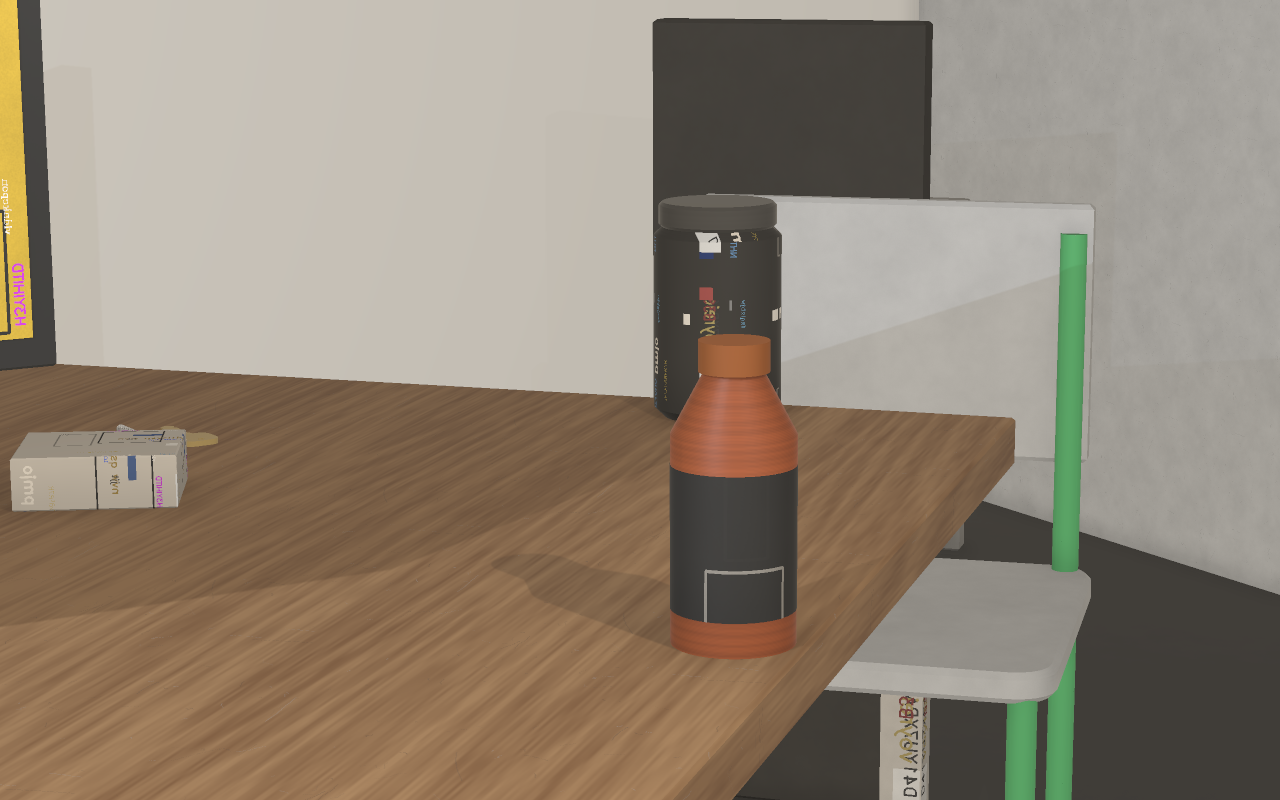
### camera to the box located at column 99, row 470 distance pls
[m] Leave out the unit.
1.34

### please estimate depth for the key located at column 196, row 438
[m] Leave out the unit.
1.51

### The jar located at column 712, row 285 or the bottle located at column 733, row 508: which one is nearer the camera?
bottle

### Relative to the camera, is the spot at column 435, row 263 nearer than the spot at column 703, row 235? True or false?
false

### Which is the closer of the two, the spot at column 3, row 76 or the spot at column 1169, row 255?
spot at column 3, row 76

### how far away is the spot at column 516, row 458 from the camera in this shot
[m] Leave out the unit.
1.46

